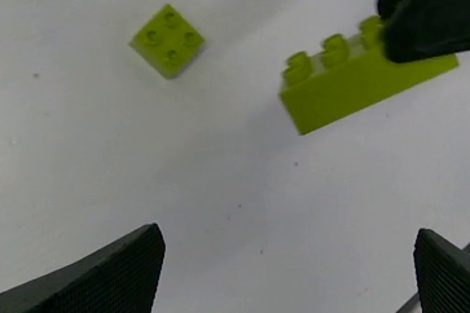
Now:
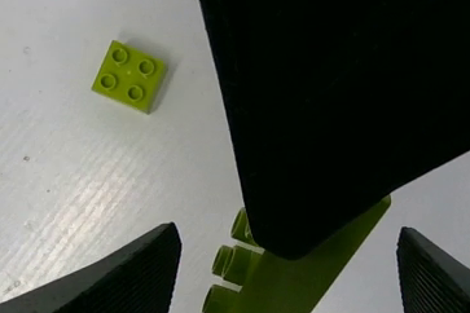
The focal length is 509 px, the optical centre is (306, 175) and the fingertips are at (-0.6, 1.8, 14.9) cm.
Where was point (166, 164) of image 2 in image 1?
[167, 131]
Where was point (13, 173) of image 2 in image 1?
[16, 87]
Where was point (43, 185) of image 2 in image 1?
[44, 107]
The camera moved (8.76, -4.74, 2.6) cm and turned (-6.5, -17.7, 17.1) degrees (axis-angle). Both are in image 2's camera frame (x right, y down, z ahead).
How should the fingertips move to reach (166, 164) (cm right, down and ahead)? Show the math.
Same point in image 1: (167, 131)
Lens distortion: small
With the camera's turn undone = (167, 131) rotated by (6.5, 17.7, -17.1) degrees = (310, 94)
Disparity in x = 310 − 166 = 144 px
Pixels from centre = 310 − 306 = 4 px
Depth = (focal length × move right − pixels from centre × move ahead) ÷ disparity = (509 × 8.76 − 4 × 2.6) ÷ 144 = (4458.84 − 10.4) ÷ 144 = 4448.44 ÷ 144 = 30.9 cm
Right of the camera = (x − centre x) × depth ÷ focal length = (166 − 306) × 30.9 ÷ 509 = -8.5 cm
Down from the camera = (y − centre y) × depth ÷ focal length = (164 − 175) × 30.9 ÷ 509 = -0.7 cm
Offset = (right, down, depth) − fingertips = (-8.5, -0.7, 30.9) − (-0.6, 1.8, 14.9) = (-7.9, -2.5, 16.0) cm
If I closed now, would that point be between the fingertips? no
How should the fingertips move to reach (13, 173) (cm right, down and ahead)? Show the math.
Same point in image 1: (16, 87)
Lens distortion: small
With the camera's turn undone = (16, 87) rotated by (6.5, 17.7, -17.1) degrees = (174, 100)
Disparity in x = 174 − 13 = 161 px
Pixels from centre = 174 − 306 = -132 px
Depth = (focal length × move right − pixels from centre × move ahead) ÷ disparity = (509 × 8.76 − (-132) × 2.6) ÷ 161 = (4458.84 − (-343.2)) ÷ 161 = 4802.04 ÷ 161 = 29.8 cm
Right of the camera = (x − centre x) × depth ÷ focal length = (13 − 306) × 29.8 ÷ 509 = -17.2 cm
Down from the camera = (y − centre y) × depth ÷ focal length = (173 − 175) × 29.8 ÷ 509 = -0.1 cm
Offset = (right, down, depth) − fingertips = (-17.2, -0.1, 29.8) − (-0.6, 1.8, 14.9) = (-16.6, -1.9, 14.9) cm
If I closed now, would that point be between the fingertips? no
